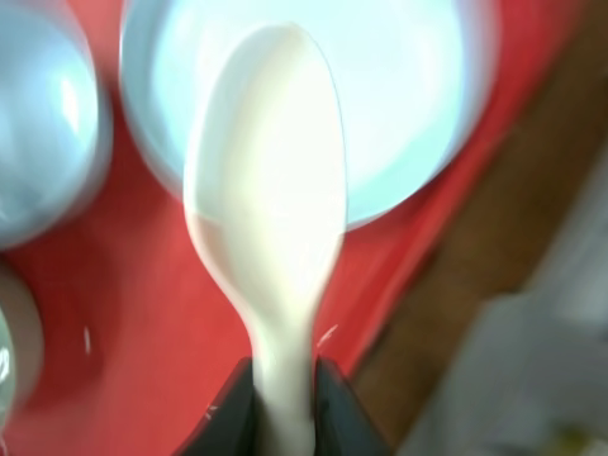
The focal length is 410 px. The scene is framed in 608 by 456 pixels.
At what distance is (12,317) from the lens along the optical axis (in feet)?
0.60

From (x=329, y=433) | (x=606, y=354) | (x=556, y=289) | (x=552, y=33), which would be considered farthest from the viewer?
(x=552, y=33)

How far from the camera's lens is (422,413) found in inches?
9.31

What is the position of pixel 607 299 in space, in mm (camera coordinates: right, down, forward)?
(128, 30, 179)

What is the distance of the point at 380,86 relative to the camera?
0.22 metres

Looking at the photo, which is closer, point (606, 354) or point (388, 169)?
point (606, 354)

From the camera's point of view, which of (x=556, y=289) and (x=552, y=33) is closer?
(x=556, y=289)

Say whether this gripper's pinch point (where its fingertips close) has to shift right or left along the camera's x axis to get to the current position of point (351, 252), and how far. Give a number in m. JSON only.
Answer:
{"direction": "right", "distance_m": 0.031}

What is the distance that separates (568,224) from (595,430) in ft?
0.42

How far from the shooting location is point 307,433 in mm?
77

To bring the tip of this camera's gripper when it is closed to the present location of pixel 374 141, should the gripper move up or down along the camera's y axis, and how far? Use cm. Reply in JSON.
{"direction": "up", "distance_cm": 8.2}

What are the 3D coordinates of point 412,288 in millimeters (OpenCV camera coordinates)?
(61, 34, 235)

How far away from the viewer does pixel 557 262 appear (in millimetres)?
209

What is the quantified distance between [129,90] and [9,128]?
0.247 ft

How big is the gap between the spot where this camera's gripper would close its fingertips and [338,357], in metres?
0.13

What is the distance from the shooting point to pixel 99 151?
0.19 meters

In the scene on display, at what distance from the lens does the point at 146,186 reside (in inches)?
8.82

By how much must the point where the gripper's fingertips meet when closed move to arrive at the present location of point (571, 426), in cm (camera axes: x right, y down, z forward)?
(10.4, 3.9, 6.2)

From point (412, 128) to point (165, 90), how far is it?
0.13m

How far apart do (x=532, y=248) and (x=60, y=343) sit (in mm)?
272

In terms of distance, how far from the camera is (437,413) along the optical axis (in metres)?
0.23

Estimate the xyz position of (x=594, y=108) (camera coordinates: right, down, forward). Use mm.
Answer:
(166, -68, 240)

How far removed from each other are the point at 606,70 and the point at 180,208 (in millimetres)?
254

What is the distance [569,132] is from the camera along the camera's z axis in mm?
240

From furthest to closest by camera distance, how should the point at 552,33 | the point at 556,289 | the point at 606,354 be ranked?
the point at 552,33, the point at 556,289, the point at 606,354

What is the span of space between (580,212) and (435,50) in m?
0.12

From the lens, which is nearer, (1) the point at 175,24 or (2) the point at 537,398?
(2) the point at 537,398
